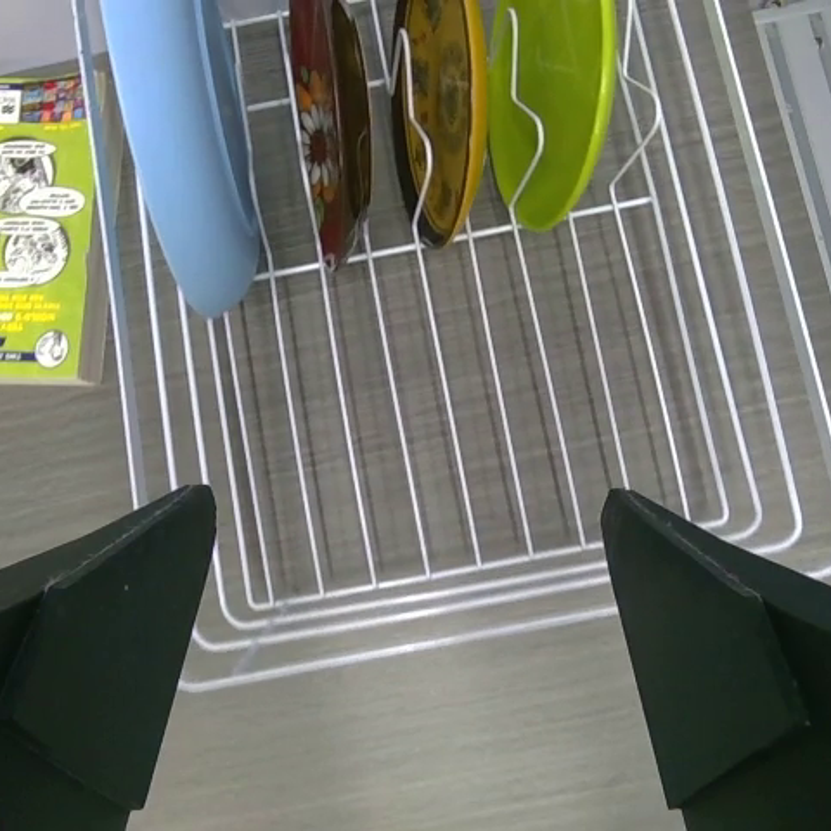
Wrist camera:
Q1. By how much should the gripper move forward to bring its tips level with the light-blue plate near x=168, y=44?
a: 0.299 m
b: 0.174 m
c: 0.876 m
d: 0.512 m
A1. b

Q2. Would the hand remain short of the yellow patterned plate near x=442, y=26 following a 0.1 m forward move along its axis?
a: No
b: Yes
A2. b

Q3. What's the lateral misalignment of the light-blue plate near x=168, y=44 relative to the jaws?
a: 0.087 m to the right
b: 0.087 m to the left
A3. b

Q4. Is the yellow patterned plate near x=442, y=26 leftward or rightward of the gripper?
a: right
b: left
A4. a

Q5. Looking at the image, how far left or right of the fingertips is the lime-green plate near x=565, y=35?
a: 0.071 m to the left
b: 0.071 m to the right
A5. b

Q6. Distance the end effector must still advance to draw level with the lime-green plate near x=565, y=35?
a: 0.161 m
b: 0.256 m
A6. b

